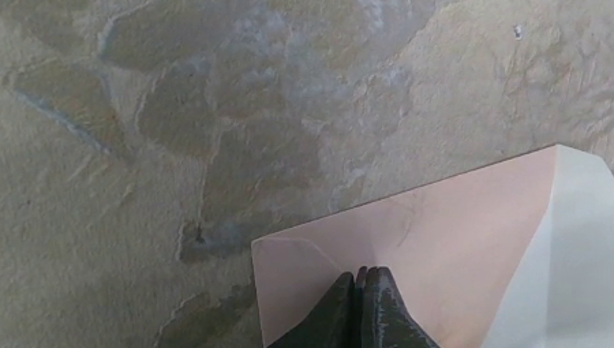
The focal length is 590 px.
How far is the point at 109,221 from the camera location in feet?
0.386

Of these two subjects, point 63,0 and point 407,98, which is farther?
point 407,98

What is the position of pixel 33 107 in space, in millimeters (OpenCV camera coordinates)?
(-46, -11, 107)

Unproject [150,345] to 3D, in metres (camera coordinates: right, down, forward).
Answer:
(-0.032, 0.036, 0.127)

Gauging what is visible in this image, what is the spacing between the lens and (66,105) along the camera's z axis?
11.0 centimetres

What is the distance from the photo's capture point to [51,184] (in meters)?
0.111

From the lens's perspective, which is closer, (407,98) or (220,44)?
(220,44)

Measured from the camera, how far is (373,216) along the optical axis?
15.2 centimetres

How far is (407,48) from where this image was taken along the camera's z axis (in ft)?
0.480

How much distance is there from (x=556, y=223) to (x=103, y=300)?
0.486 feet

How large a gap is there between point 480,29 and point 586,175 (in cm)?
8.0

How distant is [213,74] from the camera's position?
0.122 m

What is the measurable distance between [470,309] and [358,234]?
5.6 cm

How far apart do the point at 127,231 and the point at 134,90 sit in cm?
2.7

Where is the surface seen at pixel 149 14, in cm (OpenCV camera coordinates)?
(-2.8, -2.9, 11.3)

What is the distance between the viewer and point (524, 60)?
0.171 metres

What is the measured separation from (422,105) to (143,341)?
0.285 ft

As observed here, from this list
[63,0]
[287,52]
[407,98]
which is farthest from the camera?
[407,98]

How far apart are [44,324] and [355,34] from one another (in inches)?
3.45

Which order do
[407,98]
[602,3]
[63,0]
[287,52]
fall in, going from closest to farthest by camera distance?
[63,0] < [287,52] < [407,98] < [602,3]

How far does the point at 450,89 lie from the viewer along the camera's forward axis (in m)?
0.157

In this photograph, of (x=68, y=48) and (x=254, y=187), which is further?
(x=254, y=187)

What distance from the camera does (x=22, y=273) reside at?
4.40 inches
